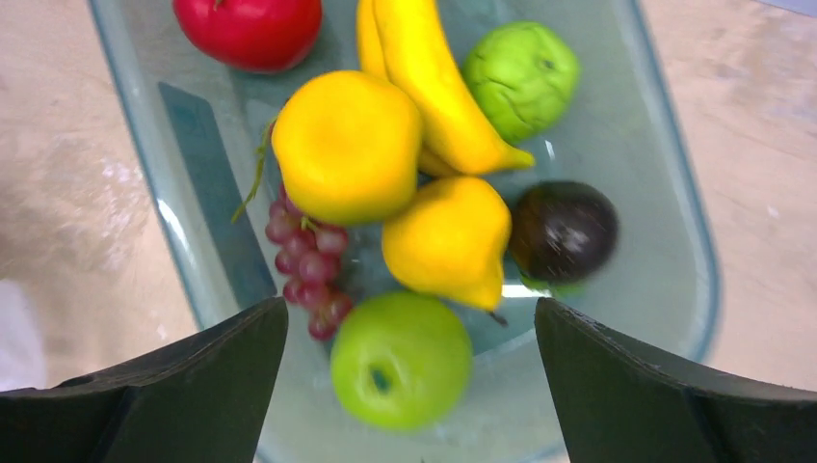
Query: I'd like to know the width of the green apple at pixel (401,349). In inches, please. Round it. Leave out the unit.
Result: 3
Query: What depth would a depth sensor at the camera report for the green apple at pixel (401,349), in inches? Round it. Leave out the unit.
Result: 8
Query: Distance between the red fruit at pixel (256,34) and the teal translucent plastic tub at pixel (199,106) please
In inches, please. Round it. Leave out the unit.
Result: 2
